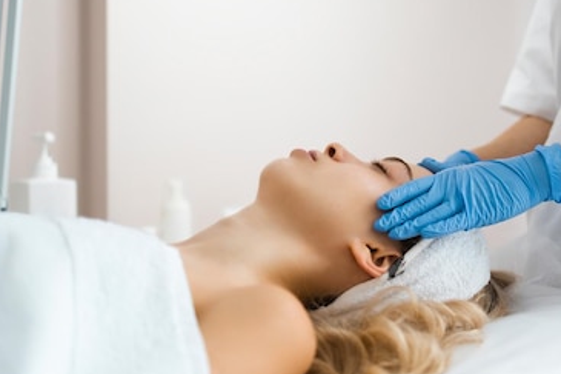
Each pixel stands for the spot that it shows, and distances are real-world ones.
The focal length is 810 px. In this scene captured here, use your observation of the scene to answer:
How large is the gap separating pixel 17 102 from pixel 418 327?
5.10 ft

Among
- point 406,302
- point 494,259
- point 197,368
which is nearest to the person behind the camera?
point 197,368

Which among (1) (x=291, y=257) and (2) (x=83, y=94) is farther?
(2) (x=83, y=94)

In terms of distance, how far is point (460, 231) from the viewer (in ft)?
3.94

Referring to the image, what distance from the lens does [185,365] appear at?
2.45 ft

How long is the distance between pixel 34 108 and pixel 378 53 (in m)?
1.05

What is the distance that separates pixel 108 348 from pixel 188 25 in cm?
165

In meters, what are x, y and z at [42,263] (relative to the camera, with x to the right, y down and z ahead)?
(-0.24, 0.08, 0.83)

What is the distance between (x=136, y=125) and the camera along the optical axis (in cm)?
227

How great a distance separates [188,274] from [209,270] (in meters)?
0.05

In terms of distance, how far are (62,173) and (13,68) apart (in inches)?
43.4

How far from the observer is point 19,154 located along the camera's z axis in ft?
7.46

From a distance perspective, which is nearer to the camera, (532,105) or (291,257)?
(291,257)

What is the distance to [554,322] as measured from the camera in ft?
3.55

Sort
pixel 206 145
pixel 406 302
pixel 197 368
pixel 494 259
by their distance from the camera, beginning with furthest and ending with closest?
1. pixel 206 145
2. pixel 494 259
3. pixel 406 302
4. pixel 197 368

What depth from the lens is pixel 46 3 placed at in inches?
90.5

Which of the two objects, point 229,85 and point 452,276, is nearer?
point 452,276

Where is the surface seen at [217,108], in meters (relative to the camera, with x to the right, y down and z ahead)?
(-0.18, -0.23, 2.35)

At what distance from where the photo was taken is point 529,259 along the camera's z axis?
145cm

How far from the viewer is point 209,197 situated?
2.36 meters

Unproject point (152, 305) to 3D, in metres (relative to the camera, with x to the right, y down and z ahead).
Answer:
(-0.13, 0.12, 0.82)

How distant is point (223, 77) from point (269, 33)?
20 cm

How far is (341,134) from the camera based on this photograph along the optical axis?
2533mm
